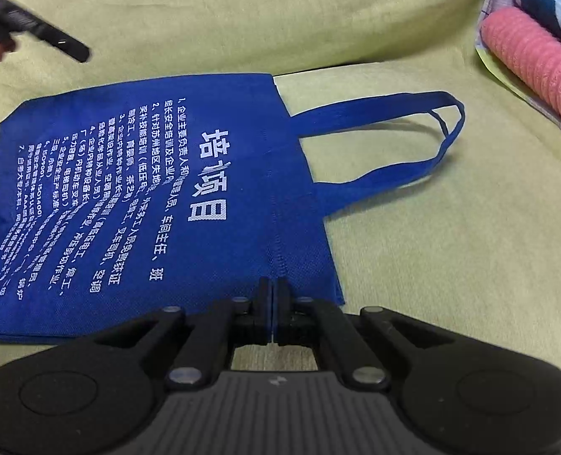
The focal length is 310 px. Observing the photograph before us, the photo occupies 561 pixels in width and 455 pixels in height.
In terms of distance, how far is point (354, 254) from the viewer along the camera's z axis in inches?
9.12

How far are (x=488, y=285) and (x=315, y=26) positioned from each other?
45.8 cm

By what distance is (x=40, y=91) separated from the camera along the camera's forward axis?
1.710 feet

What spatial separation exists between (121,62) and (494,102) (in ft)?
2.144

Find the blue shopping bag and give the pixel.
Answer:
[150, 210]

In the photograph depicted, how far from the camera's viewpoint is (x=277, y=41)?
1.530 feet

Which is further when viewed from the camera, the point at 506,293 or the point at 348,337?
the point at 506,293

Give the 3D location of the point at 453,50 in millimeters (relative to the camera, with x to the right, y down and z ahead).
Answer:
(326, -327, 462)

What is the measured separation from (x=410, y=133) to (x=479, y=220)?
0.129 meters

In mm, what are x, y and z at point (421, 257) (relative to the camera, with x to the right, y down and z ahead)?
(105, 23, 220)

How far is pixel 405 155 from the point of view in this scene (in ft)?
0.966

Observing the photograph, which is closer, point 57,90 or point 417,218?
point 417,218

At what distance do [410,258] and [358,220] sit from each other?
2.14 inches

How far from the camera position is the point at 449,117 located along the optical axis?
0.339 meters

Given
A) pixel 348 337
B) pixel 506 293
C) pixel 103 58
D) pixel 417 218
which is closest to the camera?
pixel 348 337

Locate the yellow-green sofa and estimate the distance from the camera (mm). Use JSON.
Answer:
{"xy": [473, 256], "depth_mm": 211}

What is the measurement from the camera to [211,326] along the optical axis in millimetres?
81

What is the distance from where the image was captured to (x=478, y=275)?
199mm

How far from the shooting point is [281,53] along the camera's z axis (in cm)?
48.4
